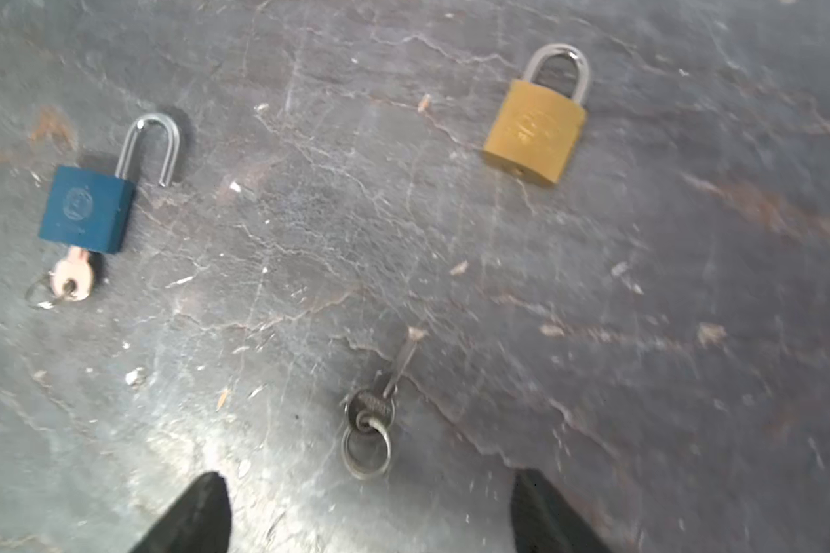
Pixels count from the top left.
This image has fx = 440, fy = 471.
**If the box drawn around the brass padlock @ (540, 120) is expanded until it covers the blue padlock @ (90, 199) too, which vertical edge of the box stays where it was, the right or left one?
(A) left (B) right**
B

**Would the silver shackle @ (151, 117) have to shift left in the image to move horizontally toward the brass padlock @ (540, 120)?
(A) yes (B) no**
B

**To come at the silver shackle from its side facing the gripper, should you approach it from its left or right, in the camera's view?
(A) right (B) left**
A

